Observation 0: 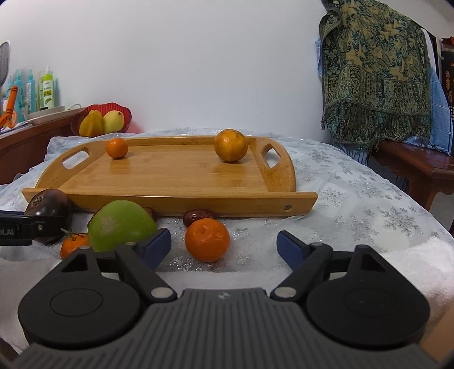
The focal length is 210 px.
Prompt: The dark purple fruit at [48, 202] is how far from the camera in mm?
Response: 153

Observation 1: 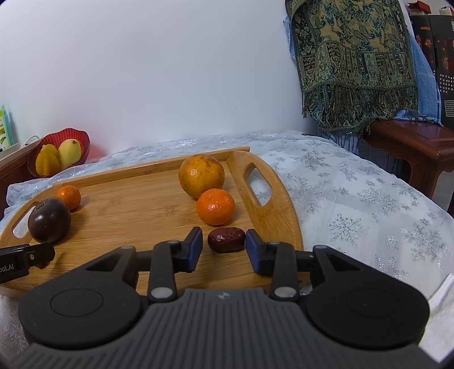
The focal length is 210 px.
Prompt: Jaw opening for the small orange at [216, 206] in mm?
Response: 36

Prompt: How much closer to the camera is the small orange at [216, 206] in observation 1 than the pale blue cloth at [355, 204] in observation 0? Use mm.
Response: 43

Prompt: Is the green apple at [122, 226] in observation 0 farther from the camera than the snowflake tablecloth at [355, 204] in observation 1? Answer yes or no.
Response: no

